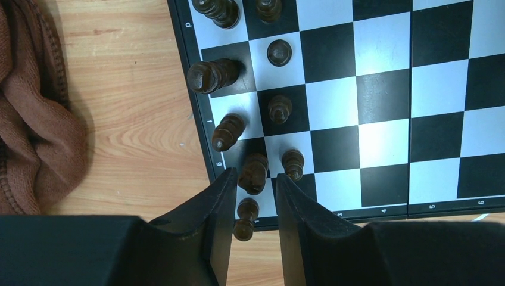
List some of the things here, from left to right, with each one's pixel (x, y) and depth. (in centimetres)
brown towel: [43, 157]; 19.6 cm
dark brown chess piece: [205, 77]; 11.8 cm
dark brown chess piece: [231, 126]; 15.5 cm
dark brown chess piece: [248, 210]; 18.7 cm
dark brown chess piece: [252, 177]; 15.5 cm
dark brown chess piece: [279, 51]; 14.7 cm
dark brown chess piece: [280, 107]; 14.6 cm
dark brown chess piece: [292, 160]; 16.8 cm
black and white chessboard: [392, 108]; 16.4 cm

